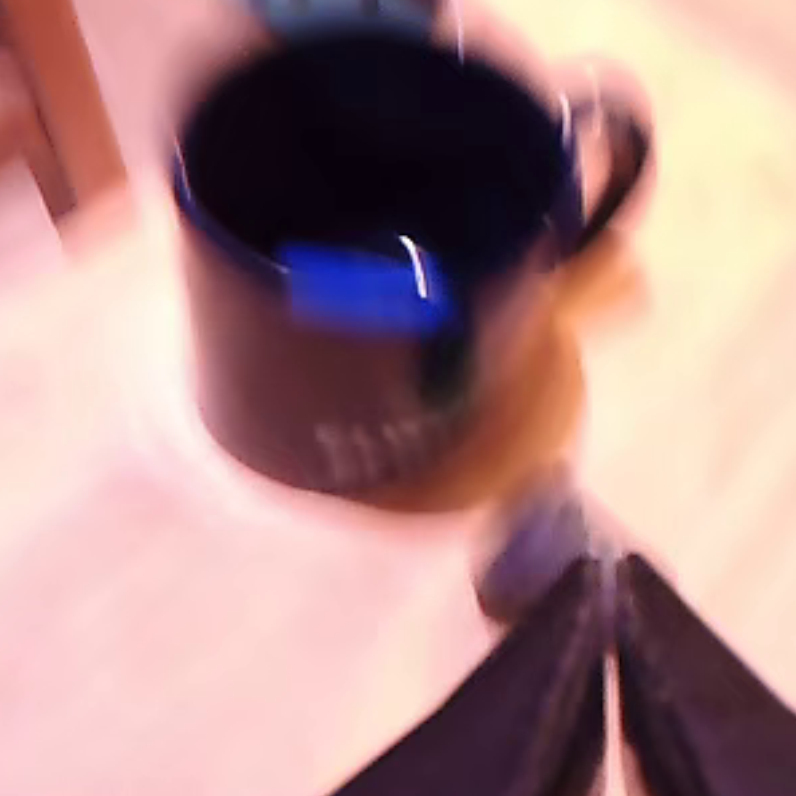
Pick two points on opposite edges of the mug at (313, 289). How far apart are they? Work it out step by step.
True span ≈ 10.8 cm
Edges: (212, 431), (479, 58)
Apparent span = √((479 - 212)² + (431 - 58)²) = 459 px
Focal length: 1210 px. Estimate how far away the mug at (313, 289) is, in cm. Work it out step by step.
Distance = focal length · true span / apparent span = 1210 · 10.8 / 459 = 28.5 cm
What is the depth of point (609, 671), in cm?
11.0
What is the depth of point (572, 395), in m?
0.33
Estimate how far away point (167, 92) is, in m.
1.16
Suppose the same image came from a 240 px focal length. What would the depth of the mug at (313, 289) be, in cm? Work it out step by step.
Distance = focal length · true span / apparent span = 240 · 10.8 / 459 = 5.6 cm
